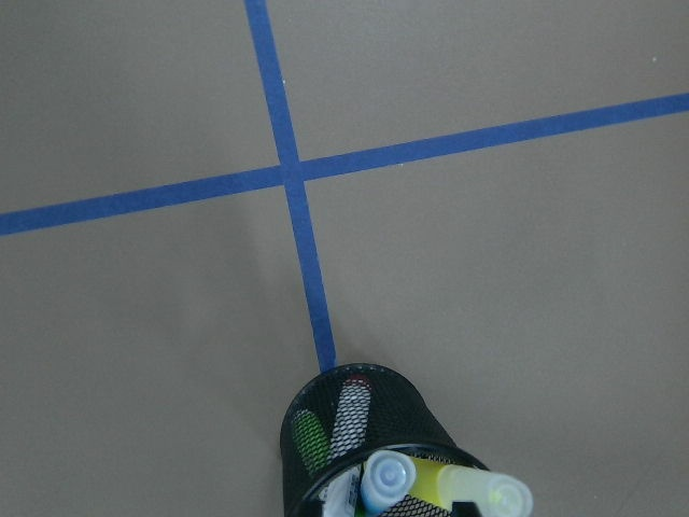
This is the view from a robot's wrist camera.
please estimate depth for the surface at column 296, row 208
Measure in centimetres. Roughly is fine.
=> 25 cm, roughly.
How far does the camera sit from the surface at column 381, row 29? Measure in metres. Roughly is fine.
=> Its depth is about 0.25 m.
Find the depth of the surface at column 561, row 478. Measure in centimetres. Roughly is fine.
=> It's about 29 cm away.
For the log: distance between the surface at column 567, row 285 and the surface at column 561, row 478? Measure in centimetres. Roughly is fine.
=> Somewhere around 12 cm.
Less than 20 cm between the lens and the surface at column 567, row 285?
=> No.
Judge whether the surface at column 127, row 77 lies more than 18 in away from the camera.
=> No.
